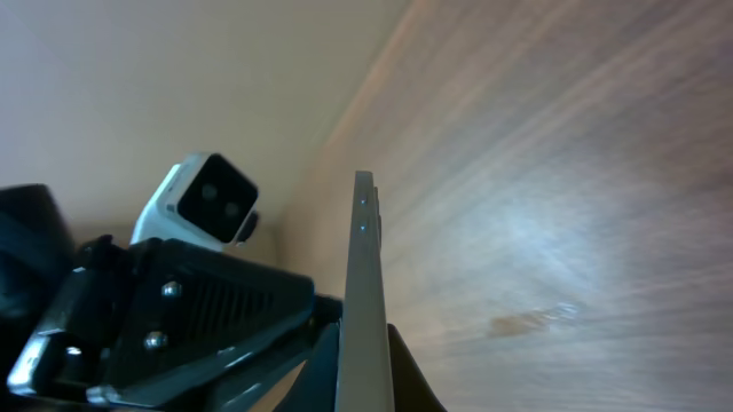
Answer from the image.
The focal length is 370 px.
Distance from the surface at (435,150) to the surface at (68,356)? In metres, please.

0.344 meters

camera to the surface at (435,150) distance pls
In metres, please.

0.400 meters

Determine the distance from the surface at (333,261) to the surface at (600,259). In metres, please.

0.458 meters

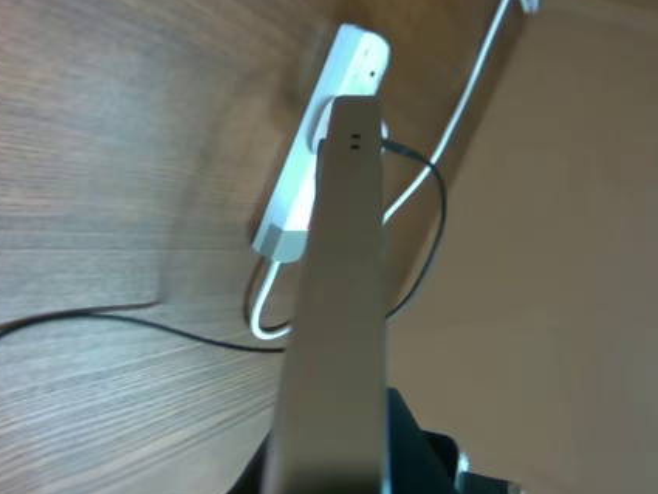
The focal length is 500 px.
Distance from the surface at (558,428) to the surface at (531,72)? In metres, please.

0.513 meters

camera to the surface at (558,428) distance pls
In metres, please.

0.710 meters

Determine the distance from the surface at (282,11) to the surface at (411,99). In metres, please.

0.233 meters

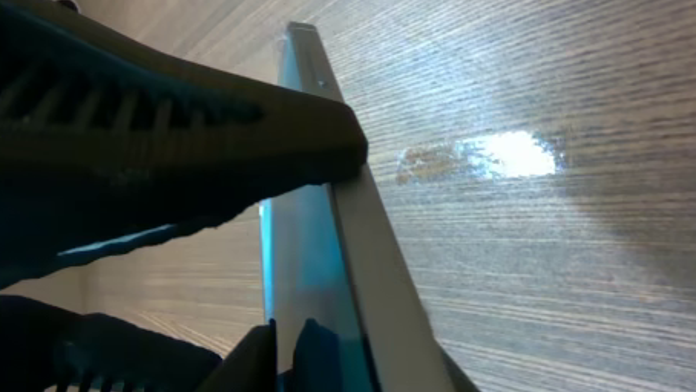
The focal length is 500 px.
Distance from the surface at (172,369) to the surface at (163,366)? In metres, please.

0.002 meters

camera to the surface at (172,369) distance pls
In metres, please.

0.118 meters

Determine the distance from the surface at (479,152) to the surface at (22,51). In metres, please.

0.181 meters

